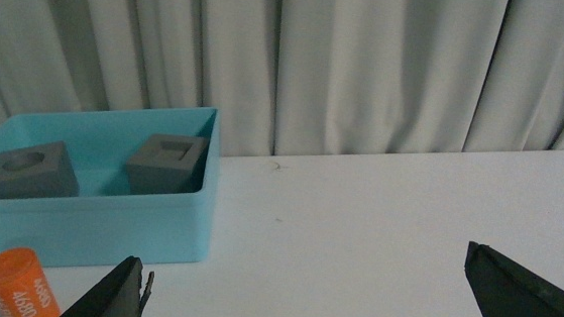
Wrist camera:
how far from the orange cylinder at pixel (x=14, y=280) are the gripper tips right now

About 34.0 cm

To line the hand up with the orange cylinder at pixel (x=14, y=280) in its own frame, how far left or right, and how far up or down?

22.0 cm to the left; 18.9 cm down

